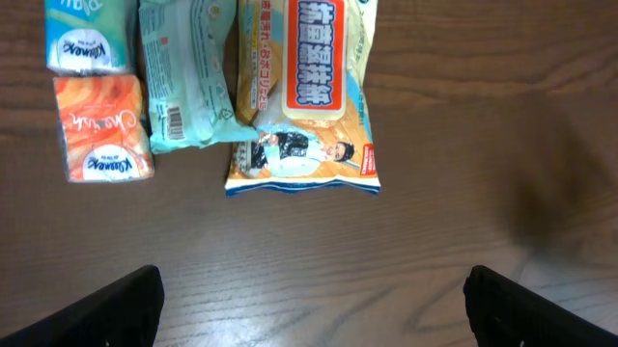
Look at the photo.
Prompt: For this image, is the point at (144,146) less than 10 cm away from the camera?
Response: no

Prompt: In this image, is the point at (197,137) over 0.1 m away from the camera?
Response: yes

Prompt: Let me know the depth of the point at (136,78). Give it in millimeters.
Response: It's roughly 221 mm from the lens.

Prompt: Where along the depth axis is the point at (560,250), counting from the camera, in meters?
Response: Somewhere near 0.375 m.

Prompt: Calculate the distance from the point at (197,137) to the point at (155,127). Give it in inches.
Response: Estimated: 1.3 in.

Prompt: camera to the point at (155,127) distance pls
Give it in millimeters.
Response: The point at (155,127) sits about 231 mm away.

